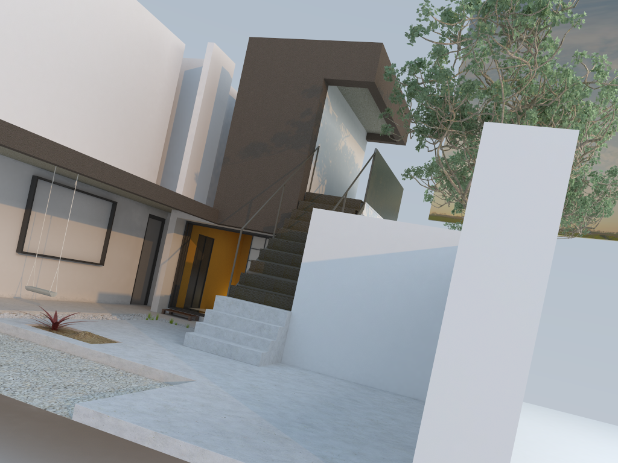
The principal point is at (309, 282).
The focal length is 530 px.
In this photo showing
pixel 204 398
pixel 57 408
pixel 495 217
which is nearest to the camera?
pixel 495 217

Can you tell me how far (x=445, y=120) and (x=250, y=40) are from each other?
444cm

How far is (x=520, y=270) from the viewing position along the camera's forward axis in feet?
9.33

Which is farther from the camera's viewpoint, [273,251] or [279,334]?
[273,251]

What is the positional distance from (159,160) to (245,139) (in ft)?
7.57

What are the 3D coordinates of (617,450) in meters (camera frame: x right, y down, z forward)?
(6.02, 3.30, 10.40)

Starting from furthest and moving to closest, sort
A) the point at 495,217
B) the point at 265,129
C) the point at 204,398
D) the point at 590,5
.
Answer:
the point at 590,5
the point at 265,129
the point at 204,398
the point at 495,217

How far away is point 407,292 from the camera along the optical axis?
7.04 metres

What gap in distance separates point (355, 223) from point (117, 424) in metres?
4.57

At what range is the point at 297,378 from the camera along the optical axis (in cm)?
658

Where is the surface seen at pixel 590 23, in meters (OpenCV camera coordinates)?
(10.15, -9.31, 19.21)

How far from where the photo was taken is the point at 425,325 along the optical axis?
693cm

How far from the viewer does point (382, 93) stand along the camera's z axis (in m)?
10.3

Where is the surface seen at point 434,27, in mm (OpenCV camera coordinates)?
(1729, -3516, 7358)

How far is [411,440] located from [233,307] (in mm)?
3734

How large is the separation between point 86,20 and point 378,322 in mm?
7123

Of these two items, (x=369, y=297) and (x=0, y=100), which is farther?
(x=0, y=100)

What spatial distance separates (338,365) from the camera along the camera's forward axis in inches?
286

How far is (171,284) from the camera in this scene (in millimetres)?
11443

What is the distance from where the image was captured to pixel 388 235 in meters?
7.18

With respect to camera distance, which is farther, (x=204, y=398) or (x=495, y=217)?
(x=204, y=398)

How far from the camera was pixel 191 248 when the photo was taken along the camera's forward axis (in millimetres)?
11884

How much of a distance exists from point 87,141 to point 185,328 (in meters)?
3.87
